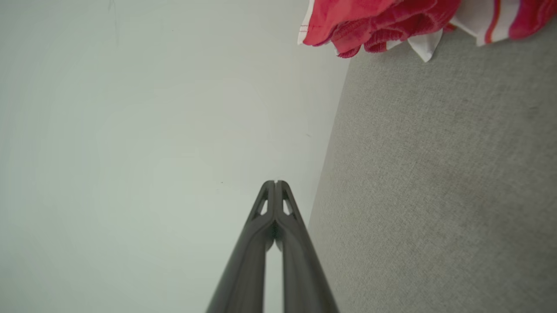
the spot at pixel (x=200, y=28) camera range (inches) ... 15.6
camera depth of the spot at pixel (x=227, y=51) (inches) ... 15.8
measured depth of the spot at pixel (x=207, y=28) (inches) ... 15.6
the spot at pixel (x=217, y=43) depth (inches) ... 15.7
